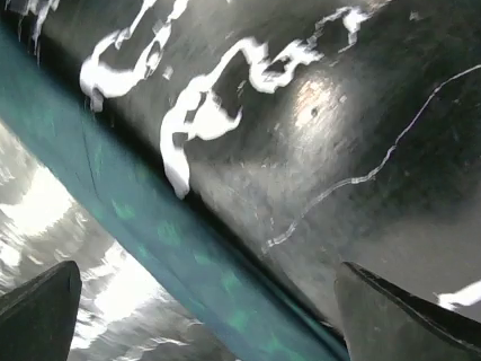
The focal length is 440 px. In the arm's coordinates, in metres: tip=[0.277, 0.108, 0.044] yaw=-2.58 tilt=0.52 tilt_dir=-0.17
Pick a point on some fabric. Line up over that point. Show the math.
Fabric: pixel (295, 355)
Spot straight below the gripper: (245, 215)
Error right in the image ≈ 0.028 m
Error up in the image ≈ -0.060 m
Image right, in the arm's axes = (cos(yaw), sin(yaw)) = (cos(-2.58), sin(-2.58)) = (-0.846, -0.533)
Image up, in the arm's axes = (-sin(yaw), cos(yaw)) = (0.533, -0.846)
Move = error right × image right + error up × image up = 0.028 × (-0.846, -0.533) + (-0.060) × (0.533, -0.846) = (-0.056, 0.036) m
Target = tip + move = (0.277, 0.108) + (-0.056, 0.036) = (0.221, 0.144) m
Distance to move = √((-0.056)² + 0.036²) = 0.067 m
Already lined up (within 0.02 m)? 0.067 ≥ 0.02, so no
